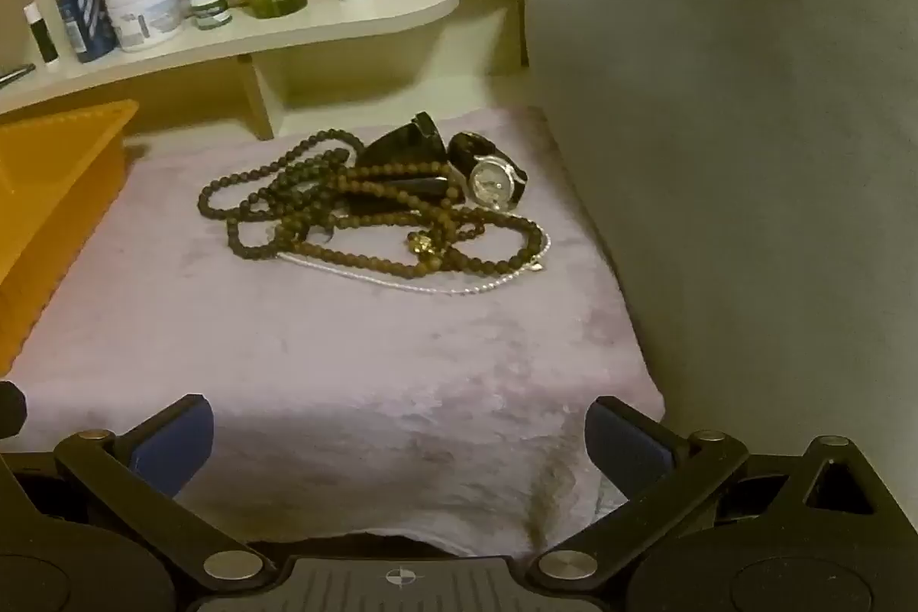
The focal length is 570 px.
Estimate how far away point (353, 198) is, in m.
0.375
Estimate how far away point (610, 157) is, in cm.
31.2
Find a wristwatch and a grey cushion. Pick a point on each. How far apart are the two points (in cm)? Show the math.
Wristwatch: at (496, 185), depth ≈ 36.7 cm
Grey cushion: at (772, 71), depth ≈ 20.1 cm
Offset across the image ≈ 10.5 cm
Depth offset = 36.7 - 20.1 = 16.6 cm
Distance = √(offset across the image² + depth offset²) = √(10.5² + 16.6²) = 19.6 cm
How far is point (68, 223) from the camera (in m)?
0.371
